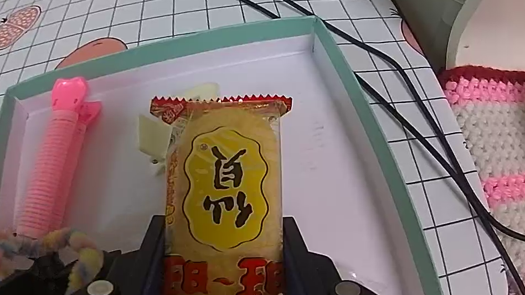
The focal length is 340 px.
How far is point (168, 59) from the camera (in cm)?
22.7
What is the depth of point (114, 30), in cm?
28.1
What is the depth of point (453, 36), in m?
0.20
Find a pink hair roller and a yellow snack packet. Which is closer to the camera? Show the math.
Pink hair roller: pixel (44, 206), depth ≈ 17.1 cm
Yellow snack packet: pixel (225, 278), depth ≈ 9.7 cm
Depths: 9.7 < 17.1
Closer: yellow snack packet
